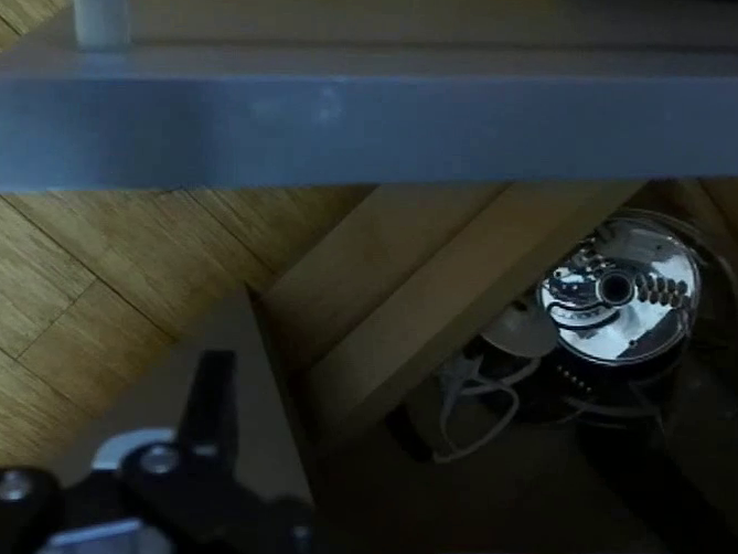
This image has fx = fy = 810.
**What distance is pixel (276,520) from the camera at? In centimeters, please.**
9.4 centimetres.

**What distance is pixel (42,110) from the camera at? In centimeters, please.**
12.4 centimetres.

**What distance is the ajar cabinet door located at (360,127) from the camera at? In centimeters, please.**
13.8 centimetres.

**What distance is pixel (273,414) from the camera at? In centimeters, please.**
58.5 centimetres.

**What distance is pixel (166,313) from the camera at? In centimeters, please.**
89.9 centimetres.

**What distance is pixel (68,85) from the camera at? In centimeters, please.**
12.4 centimetres.

**How far back from the lens is pixel (449,124)? In centimeters, please.**
14.2 centimetres.

